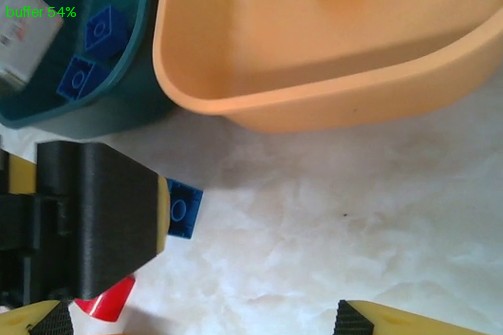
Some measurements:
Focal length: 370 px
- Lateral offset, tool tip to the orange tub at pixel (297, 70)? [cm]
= 5.5 right
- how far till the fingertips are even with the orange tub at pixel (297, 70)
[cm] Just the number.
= 15.3
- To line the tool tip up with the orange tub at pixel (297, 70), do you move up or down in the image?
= up
